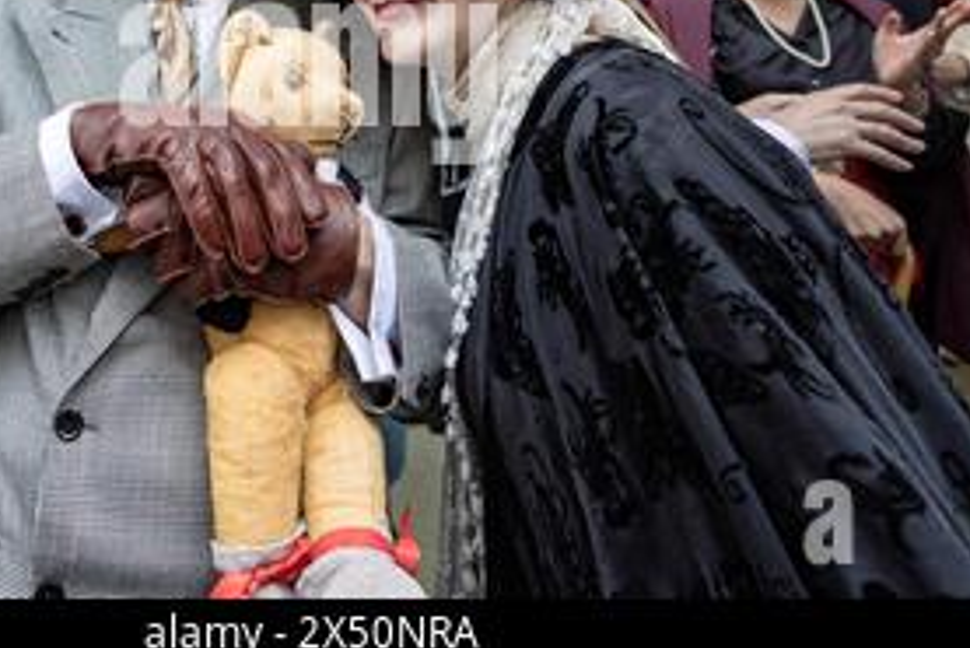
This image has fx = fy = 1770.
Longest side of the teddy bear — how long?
0.50 meters

